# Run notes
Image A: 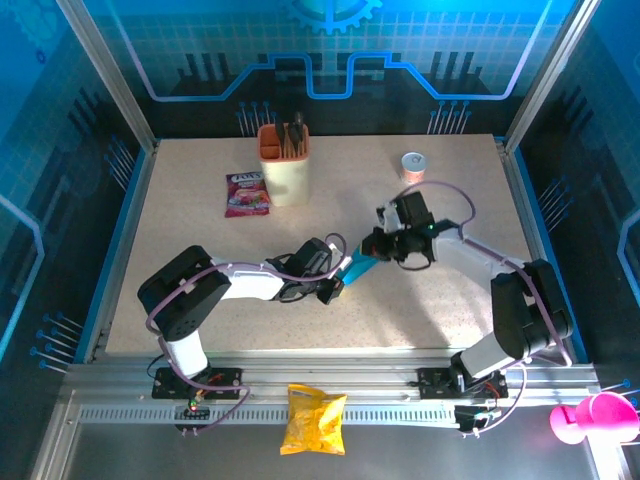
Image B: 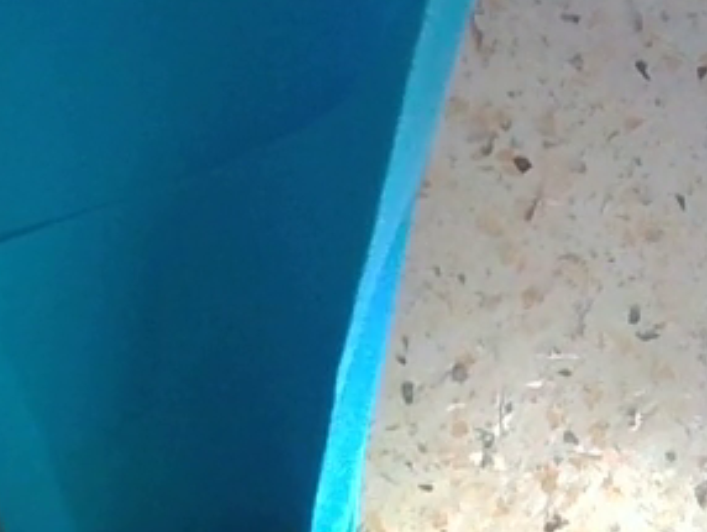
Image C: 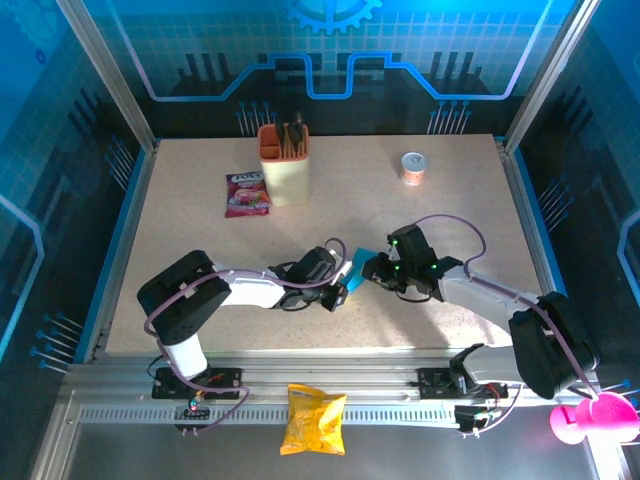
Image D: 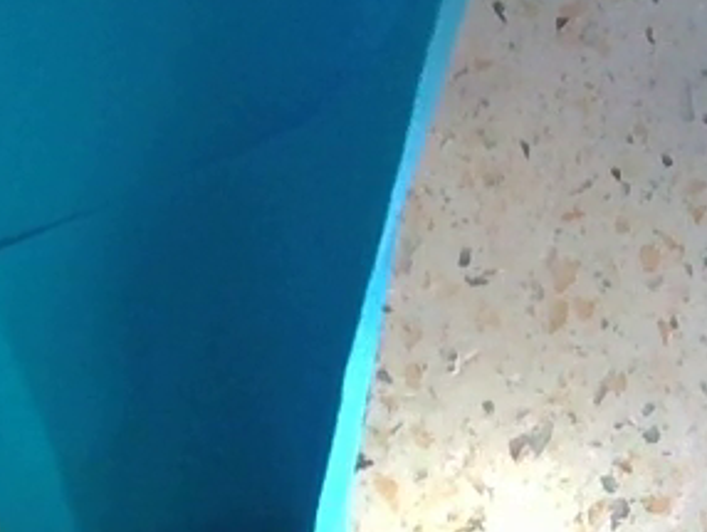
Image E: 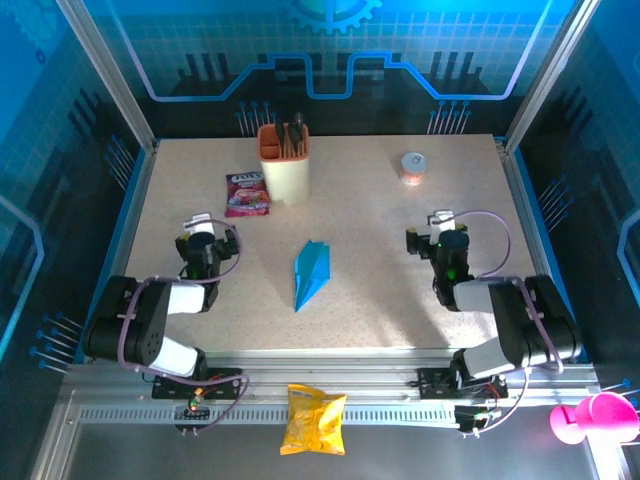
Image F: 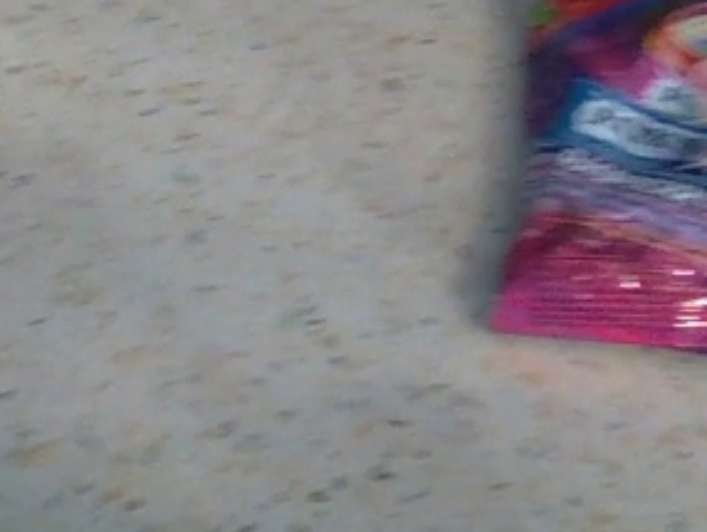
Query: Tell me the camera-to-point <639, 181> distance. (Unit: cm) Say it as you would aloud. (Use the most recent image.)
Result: Twenty centimetres.
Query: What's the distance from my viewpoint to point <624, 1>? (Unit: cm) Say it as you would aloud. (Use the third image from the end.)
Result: Thirteen centimetres.
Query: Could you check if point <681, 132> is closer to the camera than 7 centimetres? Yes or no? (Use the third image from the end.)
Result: No.
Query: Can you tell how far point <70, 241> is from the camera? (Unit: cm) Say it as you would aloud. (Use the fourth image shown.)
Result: Nine centimetres.
